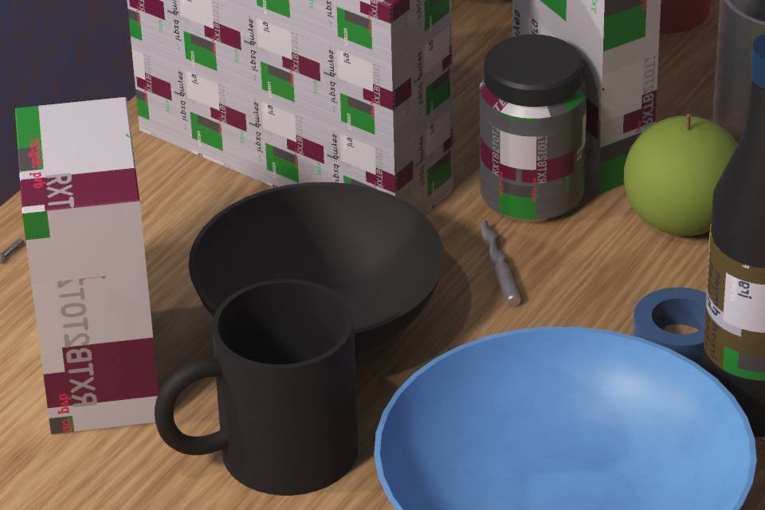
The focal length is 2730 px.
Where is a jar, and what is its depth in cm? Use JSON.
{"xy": [532, 127], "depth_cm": 157.8}
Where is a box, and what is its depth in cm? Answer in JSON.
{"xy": [87, 264], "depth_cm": 141.8}
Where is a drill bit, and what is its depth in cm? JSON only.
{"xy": [500, 267], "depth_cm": 157.8}
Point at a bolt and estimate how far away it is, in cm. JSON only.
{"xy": [10, 249], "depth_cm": 161.0}
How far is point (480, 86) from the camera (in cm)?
160.0
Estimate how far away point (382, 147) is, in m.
1.580
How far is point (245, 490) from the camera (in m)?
1.445
